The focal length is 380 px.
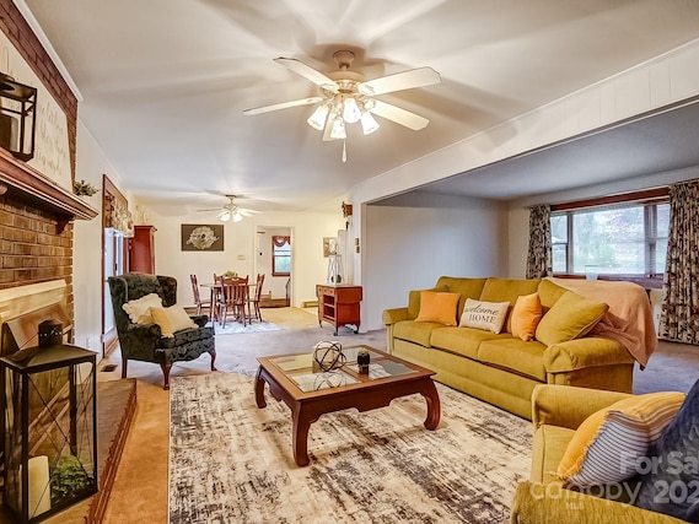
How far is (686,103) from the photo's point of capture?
7.31 feet

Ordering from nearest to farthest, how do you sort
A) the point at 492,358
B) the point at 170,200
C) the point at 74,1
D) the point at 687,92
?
the point at 74,1
the point at 687,92
the point at 492,358
the point at 170,200

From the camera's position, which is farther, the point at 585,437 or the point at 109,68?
the point at 109,68

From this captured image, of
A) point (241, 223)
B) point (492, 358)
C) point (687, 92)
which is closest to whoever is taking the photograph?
point (687, 92)

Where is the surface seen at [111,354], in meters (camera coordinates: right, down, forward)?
(-2.97, 1.15, 4.84)

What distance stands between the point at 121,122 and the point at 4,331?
7.98 ft

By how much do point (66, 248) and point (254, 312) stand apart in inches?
212

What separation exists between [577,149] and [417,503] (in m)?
3.83

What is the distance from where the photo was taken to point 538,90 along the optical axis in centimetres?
272

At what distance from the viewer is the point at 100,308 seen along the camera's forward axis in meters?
4.44

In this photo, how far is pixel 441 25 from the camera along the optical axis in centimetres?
197

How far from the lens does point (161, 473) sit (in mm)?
2096

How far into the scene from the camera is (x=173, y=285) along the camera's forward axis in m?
4.62

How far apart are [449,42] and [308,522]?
98.5 inches

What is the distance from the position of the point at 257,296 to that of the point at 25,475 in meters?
5.97

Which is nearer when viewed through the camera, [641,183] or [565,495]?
[565,495]

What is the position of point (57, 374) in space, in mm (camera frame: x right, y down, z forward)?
(-1409, 545, 1873)

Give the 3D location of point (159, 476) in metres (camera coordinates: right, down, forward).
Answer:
(-1.01, 1.14, 2.06)

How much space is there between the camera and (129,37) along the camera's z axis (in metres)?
2.10

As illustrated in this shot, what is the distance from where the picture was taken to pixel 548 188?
6286 millimetres

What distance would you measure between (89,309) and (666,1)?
16.0 ft

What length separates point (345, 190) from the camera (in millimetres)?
6739

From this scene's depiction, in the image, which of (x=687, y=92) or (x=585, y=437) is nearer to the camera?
(x=585, y=437)
